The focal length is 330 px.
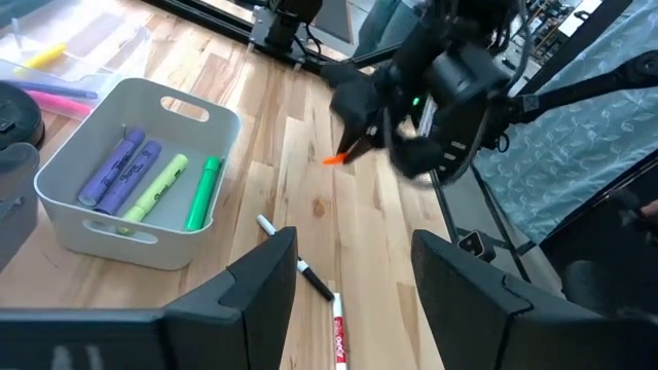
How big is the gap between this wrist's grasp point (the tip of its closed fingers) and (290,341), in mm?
276

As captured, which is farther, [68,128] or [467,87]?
[68,128]

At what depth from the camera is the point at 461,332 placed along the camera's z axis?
77 millimetres

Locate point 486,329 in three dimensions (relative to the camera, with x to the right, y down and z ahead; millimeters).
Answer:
(32, 29, 67)

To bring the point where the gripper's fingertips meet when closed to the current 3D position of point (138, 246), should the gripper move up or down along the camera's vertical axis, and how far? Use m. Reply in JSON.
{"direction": "down", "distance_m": 0.033}

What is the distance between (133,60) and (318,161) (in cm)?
33.3

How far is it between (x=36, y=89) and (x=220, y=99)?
0.235 metres

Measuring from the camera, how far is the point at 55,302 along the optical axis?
27.7 centimetres

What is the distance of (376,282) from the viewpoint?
446 millimetres

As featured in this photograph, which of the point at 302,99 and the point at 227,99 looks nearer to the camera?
the point at 227,99

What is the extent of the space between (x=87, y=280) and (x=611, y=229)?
239.2 centimetres

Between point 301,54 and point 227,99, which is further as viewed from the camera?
point 301,54

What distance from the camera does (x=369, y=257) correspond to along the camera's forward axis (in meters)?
0.468

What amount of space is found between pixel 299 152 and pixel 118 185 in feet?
0.896

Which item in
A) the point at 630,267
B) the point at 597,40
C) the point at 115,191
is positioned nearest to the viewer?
the point at 115,191

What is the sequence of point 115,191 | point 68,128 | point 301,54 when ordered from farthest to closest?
point 301,54, point 68,128, point 115,191

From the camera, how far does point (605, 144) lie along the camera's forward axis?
1923 mm

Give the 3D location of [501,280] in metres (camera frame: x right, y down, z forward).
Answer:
(0.037, 0.020, 0.072)

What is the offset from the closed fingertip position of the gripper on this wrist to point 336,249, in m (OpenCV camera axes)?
(-0.003, 0.064, 0.342)

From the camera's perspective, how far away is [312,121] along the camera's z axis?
2.072ft

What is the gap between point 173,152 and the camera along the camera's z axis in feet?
1.402

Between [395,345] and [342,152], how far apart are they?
25.6cm

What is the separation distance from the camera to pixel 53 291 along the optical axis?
28.2 centimetres

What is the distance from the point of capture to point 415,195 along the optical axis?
0.621m

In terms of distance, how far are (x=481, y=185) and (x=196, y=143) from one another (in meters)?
2.621

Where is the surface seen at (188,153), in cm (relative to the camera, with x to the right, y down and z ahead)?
(-18.8, -4.5, 43.8)

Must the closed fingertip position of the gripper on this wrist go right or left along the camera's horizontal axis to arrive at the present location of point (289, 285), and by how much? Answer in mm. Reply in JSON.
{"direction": "left", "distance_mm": 21}
